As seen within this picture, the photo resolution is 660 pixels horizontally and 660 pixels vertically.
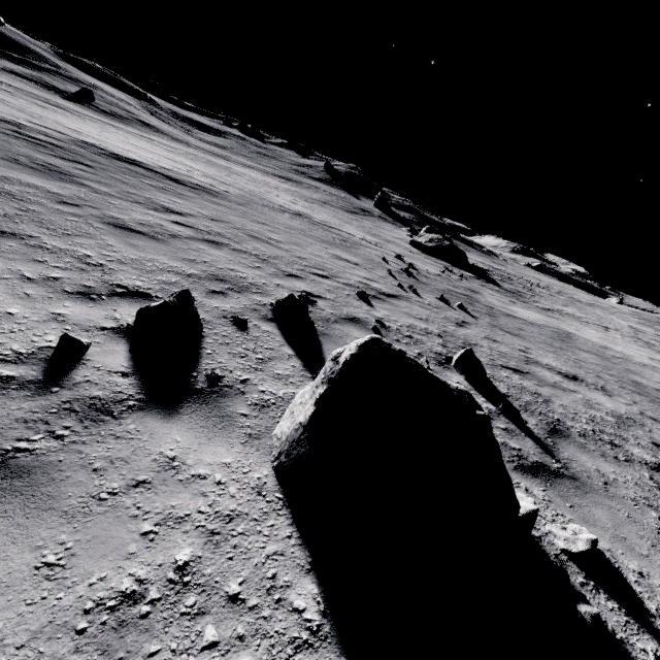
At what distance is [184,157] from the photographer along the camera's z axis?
24.5 m

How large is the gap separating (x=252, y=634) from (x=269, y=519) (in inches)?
25.9

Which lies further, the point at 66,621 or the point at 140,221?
the point at 140,221

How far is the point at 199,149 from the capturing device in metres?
43.5

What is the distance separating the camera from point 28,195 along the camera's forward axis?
632 centimetres

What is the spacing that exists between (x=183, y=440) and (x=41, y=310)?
7.41ft

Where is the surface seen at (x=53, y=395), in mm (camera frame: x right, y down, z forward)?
(-2162, 511, 2576)

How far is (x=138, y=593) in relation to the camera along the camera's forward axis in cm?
171

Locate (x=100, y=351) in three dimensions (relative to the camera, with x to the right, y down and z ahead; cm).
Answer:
(-224, 21, 323)

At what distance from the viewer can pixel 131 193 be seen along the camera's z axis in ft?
31.0

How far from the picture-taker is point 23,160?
834 cm

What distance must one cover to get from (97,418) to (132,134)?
3072 cm

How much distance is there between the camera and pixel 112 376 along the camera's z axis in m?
2.99

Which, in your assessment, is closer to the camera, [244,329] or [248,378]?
[248,378]

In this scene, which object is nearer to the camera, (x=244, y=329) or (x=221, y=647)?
(x=221, y=647)

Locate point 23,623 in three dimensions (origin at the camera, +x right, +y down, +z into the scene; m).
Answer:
(-1.37, 1.31, 1.47)

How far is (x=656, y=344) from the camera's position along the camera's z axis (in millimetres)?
26531

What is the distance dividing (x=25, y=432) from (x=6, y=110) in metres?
19.3

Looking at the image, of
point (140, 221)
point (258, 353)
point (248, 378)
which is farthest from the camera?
point (140, 221)

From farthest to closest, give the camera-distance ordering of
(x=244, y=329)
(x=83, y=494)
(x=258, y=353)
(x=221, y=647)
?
(x=244, y=329)
(x=258, y=353)
(x=83, y=494)
(x=221, y=647)

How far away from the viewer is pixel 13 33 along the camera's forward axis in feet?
177

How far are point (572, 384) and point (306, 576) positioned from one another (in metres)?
9.24

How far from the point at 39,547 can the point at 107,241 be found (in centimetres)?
539
